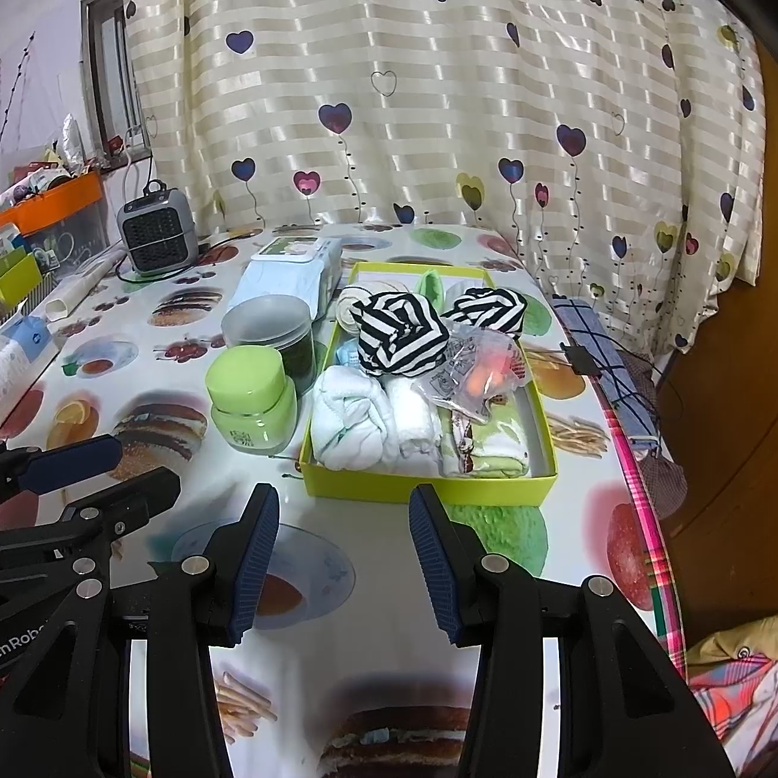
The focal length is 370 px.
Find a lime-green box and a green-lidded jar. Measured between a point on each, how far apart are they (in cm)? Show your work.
Lime-green box: pixel (344, 485), depth: about 20.9 cm
Green-lidded jar: pixel (251, 390), depth: about 21.2 cm
Gap across the image: about 7.7 cm
Depth gap = 21.2 - 20.9 = 0.3 cm
Straight-line distance = sqrt(gap across the image^2 + depth gap^2) = sqrt(7.7^2 + 0.3^2) = 7.7 cm
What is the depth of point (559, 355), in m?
0.315
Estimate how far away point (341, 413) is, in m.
0.214
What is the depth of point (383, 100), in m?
0.475
